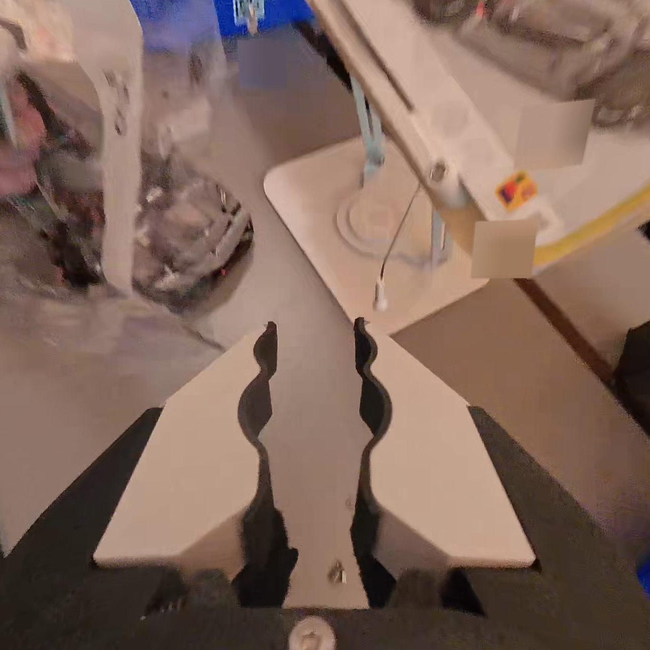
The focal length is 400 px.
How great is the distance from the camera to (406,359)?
0.365ft

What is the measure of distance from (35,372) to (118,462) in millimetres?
325

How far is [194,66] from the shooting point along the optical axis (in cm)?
52.0

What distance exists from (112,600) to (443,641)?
45 mm

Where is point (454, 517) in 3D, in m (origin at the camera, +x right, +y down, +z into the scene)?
(0.022, 0.033, 0.066)

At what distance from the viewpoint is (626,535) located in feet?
1.055

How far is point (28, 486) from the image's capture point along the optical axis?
289 mm

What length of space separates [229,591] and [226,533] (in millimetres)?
10

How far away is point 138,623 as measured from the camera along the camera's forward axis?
4.7cm

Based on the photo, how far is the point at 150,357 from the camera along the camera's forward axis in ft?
1.137

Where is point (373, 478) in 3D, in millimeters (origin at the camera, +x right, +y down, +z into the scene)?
(9, 30, 74)

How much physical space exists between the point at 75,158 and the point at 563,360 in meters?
0.469

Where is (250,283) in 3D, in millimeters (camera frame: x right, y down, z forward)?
(-73, -36, 393)

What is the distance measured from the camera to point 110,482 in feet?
0.232

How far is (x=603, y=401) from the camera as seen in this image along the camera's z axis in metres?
0.375

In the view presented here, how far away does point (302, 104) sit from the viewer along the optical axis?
1.684 feet

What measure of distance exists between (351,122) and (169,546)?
0.526 m
